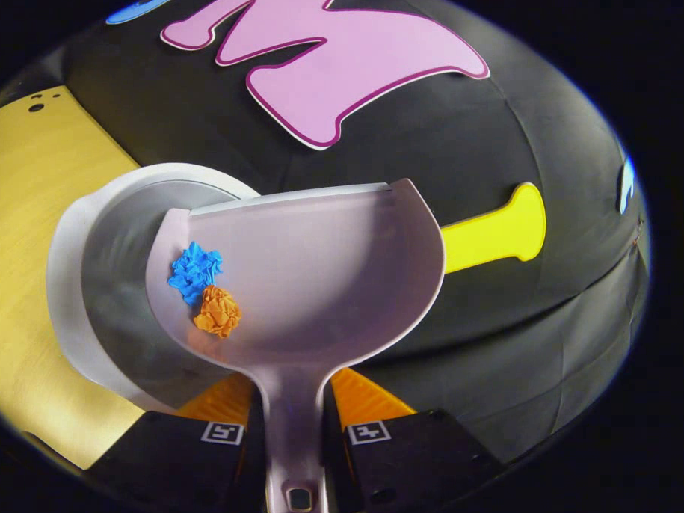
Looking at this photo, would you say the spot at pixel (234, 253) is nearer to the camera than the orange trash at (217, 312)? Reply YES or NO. NO.
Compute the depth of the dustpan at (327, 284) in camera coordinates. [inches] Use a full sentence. The depth of the dustpan at (327, 284) is 6.3 inches.
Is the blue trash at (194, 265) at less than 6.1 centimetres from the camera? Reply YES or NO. NO.
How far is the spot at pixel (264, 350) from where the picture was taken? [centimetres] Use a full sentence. The distance between the lens and the spot at pixel (264, 350) is 13.4 centimetres.
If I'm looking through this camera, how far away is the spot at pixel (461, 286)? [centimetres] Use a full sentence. The camera sees the spot at pixel (461, 286) at a depth of 43.1 centimetres.
